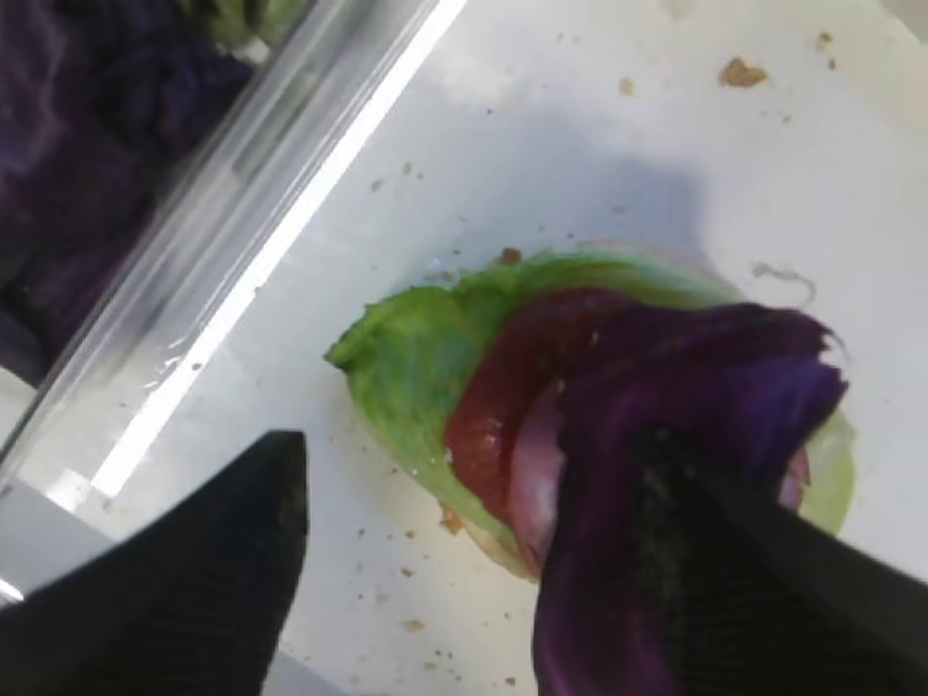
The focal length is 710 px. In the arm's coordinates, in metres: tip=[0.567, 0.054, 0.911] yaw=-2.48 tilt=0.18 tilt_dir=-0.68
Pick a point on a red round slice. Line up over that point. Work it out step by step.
Red round slice: at (553, 329)
Spot straight below the gripper: (475, 405)
Gap right in the picture ≈ 0.017 m
Gap up in the picture ≈ 0.017 m
Picture right, in the arm's axes = (cos(yaw), sin(yaw)) = (cos(-2.48), sin(-2.48)) = (-0.789, -0.614)
Picture up, in the arm's axes = (-sin(yaw), cos(yaw)) = (0.614, -0.789)
Move = gap right × picture right + gap up × picture up = 0.017 × (-0.789, -0.614) + 0.017 × (0.614, -0.789) = (-0.003, -0.024) m
Goal = tip + move = (0.567, 0.054) + (-0.003, -0.024) = (0.564, 0.030) m
Length of the move = √((-0.003)² + (-0.024)²) = 0.024 m
Already lined up (within 0.02 m)? 0.024 ≥ 0.02, so no
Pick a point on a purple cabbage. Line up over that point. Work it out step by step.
Purple cabbage: at (732, 377)
Spot straight below the gripper: (475, 405)
Gap right in the picture ≈ 0.044 m
Gap up in the picture ≈ 0.017 m
Picture right, in the arm's axes = (cos(yaw), sin(yaw)) = (cos(-2.48), sin(-2.48)) = (-0.789, -0.614)
Picture up, in the arm's axes = (-sin(yaw), cos(yaw)) = (0.614, -0.789)
Move = gap right × picture right + gap up × picture up = 0.044 × (-0.789, -0.614) + 0.017 × (0.614, -0.789) = (-0.024, -0.040) m
Goal = tip + move = (0.567, 0.054) + (-0.024, -0.040) = (0.543, 0.014) m
Length of the move = √((-0.024)² + (-0.040)²) = 0.047 m
Already lined up (within 0.02 m)? 0.047 ≥ 0.02, so no
